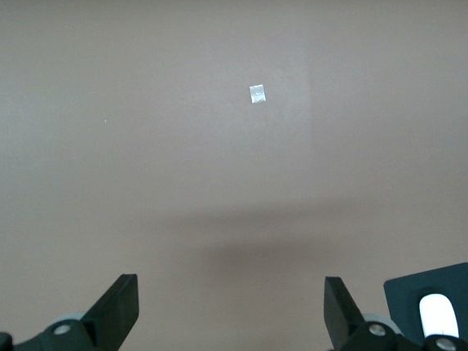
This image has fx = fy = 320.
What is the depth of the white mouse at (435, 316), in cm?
53.6
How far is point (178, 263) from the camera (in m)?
0.58
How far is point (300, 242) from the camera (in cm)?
57.2
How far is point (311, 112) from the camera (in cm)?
55.7
